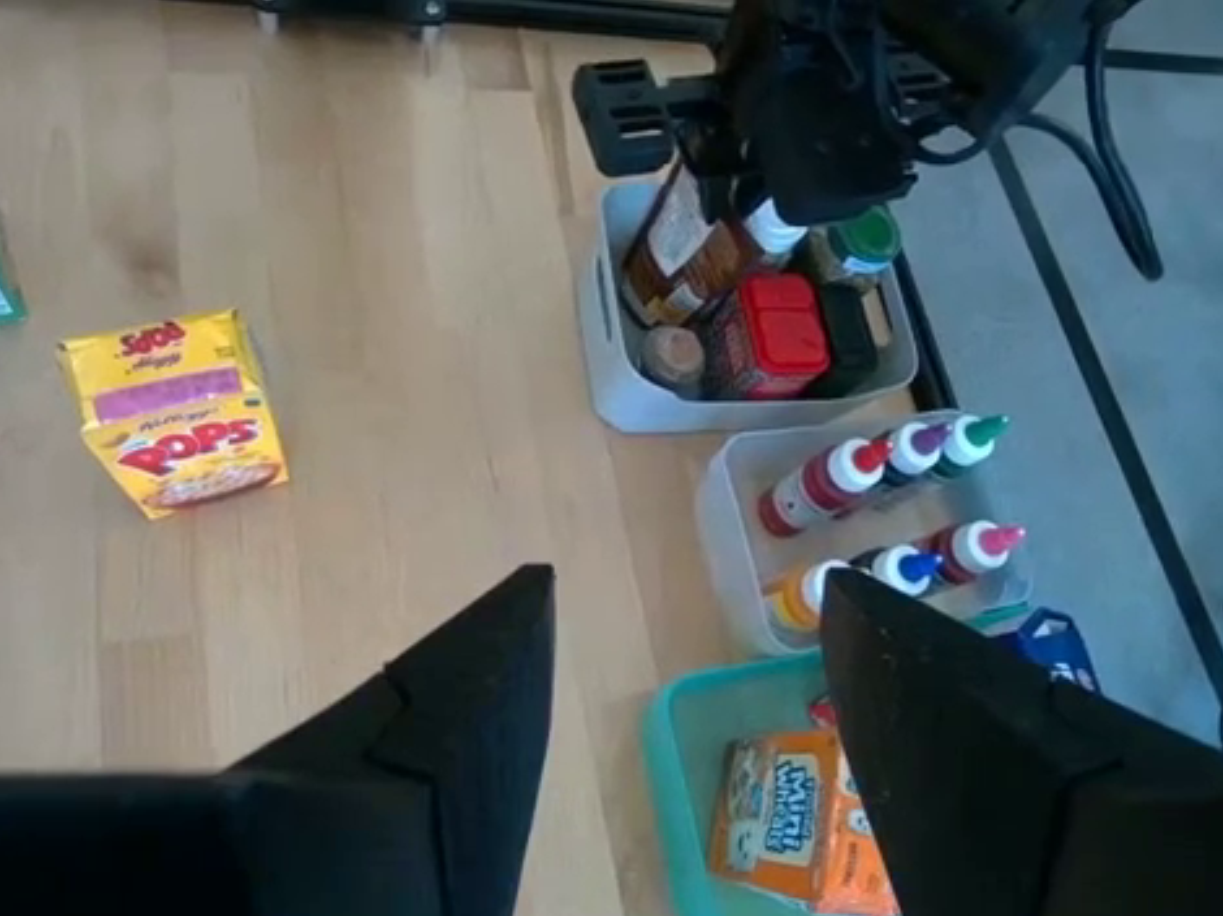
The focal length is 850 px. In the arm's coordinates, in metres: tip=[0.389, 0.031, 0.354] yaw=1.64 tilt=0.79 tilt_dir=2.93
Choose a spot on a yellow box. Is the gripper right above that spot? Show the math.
Yellow box: pixel (167, 386)
Going straight down, the gripper lands at: (443, 757)
Error right in the image ≈ -0.132 m
Error up in the image ≈ 0.131 m
Image right, in the arm's axes = (cos(yaw), sin(yaw)) = (cos(1.64), sin(1.64)) = (-0.069, 0.998)
Image up, in the arm's axes = (-sin(yaw), cos(yaw)) = (-0.998, -0.069)
Move = error right · image right + error up · image up = -0.132 · (-0.069, 0.998) + 0.131 · (-0.998, -0.069) = (-0.122, -0.141) m
Goal = tip + move = (0.389, 0.031) + (-0.122, -0.141) = (0.267, -0.110) m
Distance to move = √((-0.122)² + (-0.141)²) = 0.186 m
Lined up (within 0.02 m)? 0.186 ≥ 0.02, so no
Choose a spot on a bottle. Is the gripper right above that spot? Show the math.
Bottle: pixel (826, 482)
Going straight down, the gripper lands at: (443, 757)
Error right in the image ≈ 0.195 m
Error up in the image ≈ 0.148 m
Image right, in the arm's axes = (cos(yaw), sin(yaw)) = (cos(1.64), sin(1.64)) = (-0.069, 0.998)
Image up, in the arm's axes = (-sin(yaw), cos(yaw)) = (-0.998, -0.069)
Move = error right · image right + error up · image up = 0.195 · (-0.069, 0.998) + 0.148 · (-0.998, -0.069) = (-0.161, 0.184) m
Goal = tip + move = (0.389, 0.031) + (-0.161, 0.184) = (0.228, 0.215) m
Distance to move = √((-0.161)² + 0.184²) = 0.244 m
Lined up (within 0.02 m)? 0.244 ≥ 0.02, so no
